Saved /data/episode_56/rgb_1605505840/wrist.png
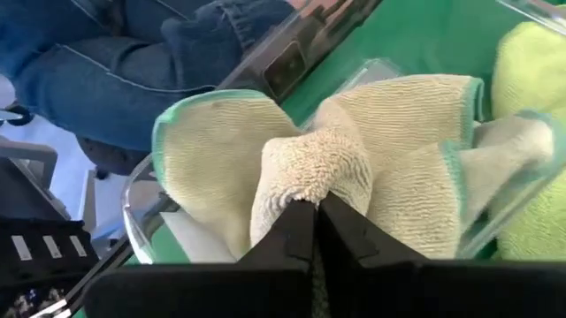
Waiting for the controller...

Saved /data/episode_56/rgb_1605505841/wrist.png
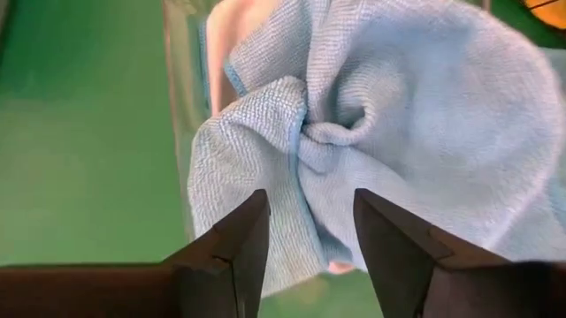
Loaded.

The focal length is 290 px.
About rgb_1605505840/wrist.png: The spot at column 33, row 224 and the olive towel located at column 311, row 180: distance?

It comes to 52.6 cm.

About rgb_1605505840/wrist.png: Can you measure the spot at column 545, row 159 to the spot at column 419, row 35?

roughly 18.1 cm

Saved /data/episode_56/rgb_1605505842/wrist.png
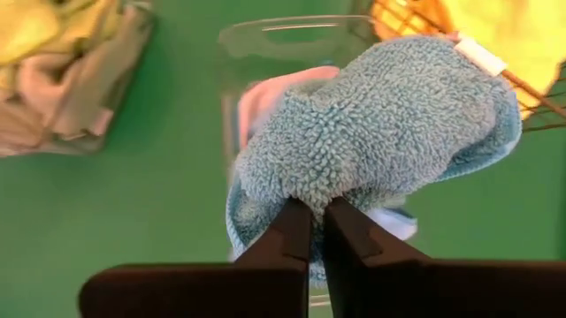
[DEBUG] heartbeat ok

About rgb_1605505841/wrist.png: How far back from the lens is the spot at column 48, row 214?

Roughly 23.1 cm from the viewpoint.

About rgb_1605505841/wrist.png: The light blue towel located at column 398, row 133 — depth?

I'd estimate 16.2 cm.

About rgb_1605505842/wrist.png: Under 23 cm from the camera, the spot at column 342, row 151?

yes

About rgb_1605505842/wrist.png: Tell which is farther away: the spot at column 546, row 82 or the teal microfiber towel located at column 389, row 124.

The spot at column 546, row 82 is deeper.

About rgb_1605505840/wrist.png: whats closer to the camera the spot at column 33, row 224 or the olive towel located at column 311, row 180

The olive towel located at column 311, row 180 is nearer the lens.

